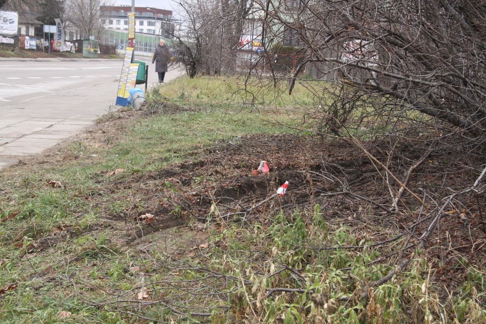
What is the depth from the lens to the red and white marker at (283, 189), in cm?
511.3
